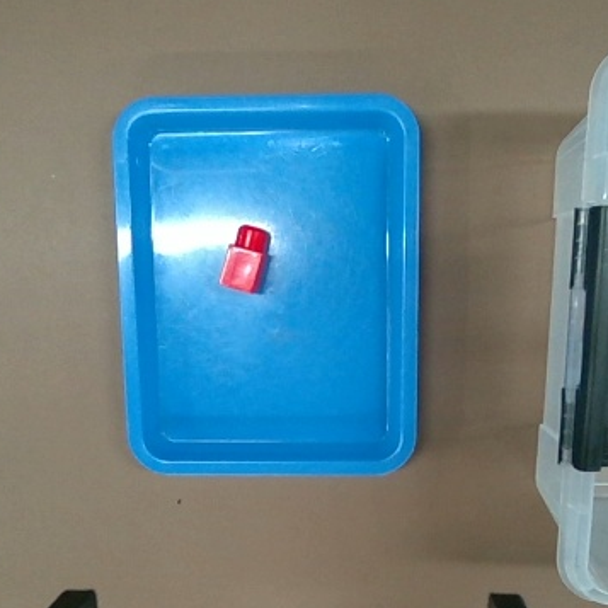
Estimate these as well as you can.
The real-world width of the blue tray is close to 26 cm.
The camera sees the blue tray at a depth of 62 cm.
